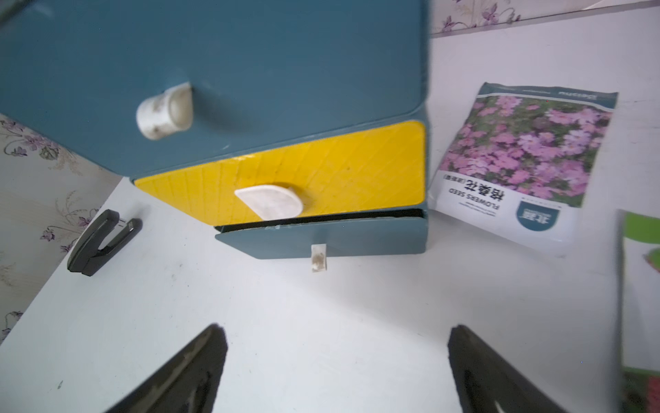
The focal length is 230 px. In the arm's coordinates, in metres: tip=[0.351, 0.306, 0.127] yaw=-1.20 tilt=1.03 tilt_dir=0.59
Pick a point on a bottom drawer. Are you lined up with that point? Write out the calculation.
Bottom drawer: pixel (321, 236)
Going straight down, the gripper lands at: (379, 345)
Gap right in the picture ≈ -0.032 m
Gap up in the picture ≈ 0.072 m
Picture right, in the arm's axes = (cos(yaw), sin(yaw)) = (cos(-1.20), sin(-1.20)) = (0.362, -0.932)
Picture up, in the arm's axes = (-sin(yaw), cos(yaw)) = (0.932, 0.362)
Move = gap right × picture right + gap up × picture up = -0.032 × (0.362, -0.932) + 0.072 × (0.932, 0.362) = (0.056, 0.056) m
New position = tip + move = (0.351, 0.306) + (0.056, 0.056) = (0.407, 0.362) m
Length of the move = √(0.056² + 0.056²) = 0.079 m
Lined up (within 0.02 m)? 0.079 ≥ 0.02, so no
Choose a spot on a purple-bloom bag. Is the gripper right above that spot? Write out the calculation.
Purple-bloom bag: pixel (517, 153)
Going straight down, the gripper lands at: (379, 345)
Gap right in the picture ≈ 0.146 m
Gap up in the picture ≈ 0.148 m
Picture right, in the arm's axes = (cos(yaw), sin(yaw)) = (cos(-1.20), sin(-1.20)) = (0.362, -0.932)
Picture up, in the arm's axes = (-sin(yaw), cos(yaw)) = (0.932, 0.362)
Move = gap right × picture right + gap up × picture up = 0.146 × (0.362, -0.932) + 0.148 × (0.932, 0.362) = (0.191, -0.082) m
New position = tip + move = (0.351, 0.306) + (0.191, -0.082) = (0.542, 0.224) m
Length of the move = √(0.191² + (-0.082)²) = 0.208 m
Lined up (within 0.02 m)? 0.208 ≥ 0.02, so no
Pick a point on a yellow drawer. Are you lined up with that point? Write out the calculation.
Yellow drawer: pixel (303, 171)
Going straight down, the gripper lands at: (379, 345)
Gap right in the picture ≈ -0.012 m
Gap up in the picture ≈ 0.073 m
Picture right, in the arm's axes = (cos(yaw), sin(yaw)) = (cos(-1.20), sin(-1.20)) = (0.362, -0.932)
Picture up, in the arm's axes = (-sin(yaw), cos(yaw)) = (0.932, 0.362)
Move = gap right × picture right + gap up × picture up = -0.012 × (0.362, -0.932) + 0.073 × (0.932, 0.362) = (0.064, 0.038) m
New position = tip + move = (0.351, 0.306) + (0.064, 0.038) = (0.415, 0.344) m
Length of the move = √(0.064² + 0.038²) = 0.074 m
Lined up (within 0.02 m)? 0.074 ≥ 0.02, so no
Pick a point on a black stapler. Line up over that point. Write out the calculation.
Black stapler: pixel (97, 240)
Going straight down, the gripper lands at: (379, 345)
Gap right in the picture ≈ -0.405 m
Gap up in the picture ≈ 0.124 m
Picture right, in the arm's axes = (cos(yaw), sin(yaw)) = (cos(-1.20), sin(-1.20)) = (0.362, -0.932)
Picture up, in the arm's axes = (-sin(yaw), cos(yaw)) = (0.932, 0.362)
Move = gap right × picture right + gap up × picture up = -0.405 × (0.362, -0.932) + 0.124 × (0.932, 0.362) = (-0.031, 0.422) m
New position = tip + move = (0.351, 0.306) + (-0.031, 0.422) = (0.320, 0.728) m
Length of the move = √((-0.031)² + 0.422²) = 0.423 m
Lined up before the move (within 0.02 m)? 0.423 ≥ 0.02, so no
